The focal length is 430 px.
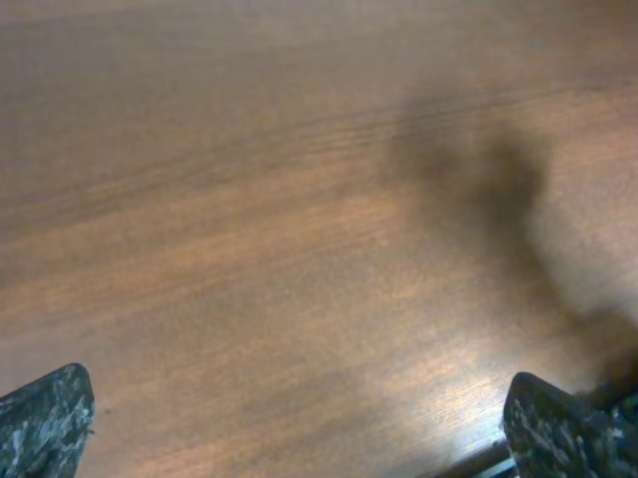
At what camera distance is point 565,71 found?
0.594 m

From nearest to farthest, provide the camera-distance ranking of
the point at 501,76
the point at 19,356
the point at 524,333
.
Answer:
the point at 19,356 → the point at 524,333 → the point at 501,76

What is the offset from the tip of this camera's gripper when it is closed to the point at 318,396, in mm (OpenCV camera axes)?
(3, 100, 271)

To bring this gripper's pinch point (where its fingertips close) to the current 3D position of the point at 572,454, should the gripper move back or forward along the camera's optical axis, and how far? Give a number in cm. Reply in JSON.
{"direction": "back", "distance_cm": 1.8}

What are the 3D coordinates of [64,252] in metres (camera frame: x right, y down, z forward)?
(-0.229, 0.013, 0.380)

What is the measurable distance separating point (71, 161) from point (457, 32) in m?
0.511

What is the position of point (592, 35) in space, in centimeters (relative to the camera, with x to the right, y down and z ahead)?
(40.1, -29.9, 63.8)

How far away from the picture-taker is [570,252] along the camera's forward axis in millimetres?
470

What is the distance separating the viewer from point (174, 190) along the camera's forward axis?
0.423m

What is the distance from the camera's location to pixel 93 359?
34.8cm

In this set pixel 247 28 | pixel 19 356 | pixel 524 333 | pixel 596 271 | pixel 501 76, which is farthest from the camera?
pixel 501 76

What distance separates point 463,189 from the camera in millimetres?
481

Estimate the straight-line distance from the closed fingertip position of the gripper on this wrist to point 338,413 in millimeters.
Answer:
292

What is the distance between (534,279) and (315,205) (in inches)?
9.40

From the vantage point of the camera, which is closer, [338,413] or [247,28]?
[338,413]

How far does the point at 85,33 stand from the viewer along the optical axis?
1.597ft

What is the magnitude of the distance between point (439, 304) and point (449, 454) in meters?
0.131

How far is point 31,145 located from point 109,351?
0.746ft

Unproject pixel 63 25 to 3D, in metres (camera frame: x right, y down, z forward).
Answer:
(-0.297, -0.247, 0.487)

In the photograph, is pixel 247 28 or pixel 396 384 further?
pixel 247 28

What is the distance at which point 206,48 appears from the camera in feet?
1.663

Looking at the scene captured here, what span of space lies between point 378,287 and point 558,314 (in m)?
0.188

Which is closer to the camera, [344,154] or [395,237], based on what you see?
[395,237]

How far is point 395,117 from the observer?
1.671 ft

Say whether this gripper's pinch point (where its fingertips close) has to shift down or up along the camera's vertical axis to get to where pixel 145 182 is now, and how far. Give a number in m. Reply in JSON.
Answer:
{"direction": "up", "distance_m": 0.090}

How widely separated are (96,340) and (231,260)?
13.2 centimetres

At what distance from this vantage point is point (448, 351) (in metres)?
0.402
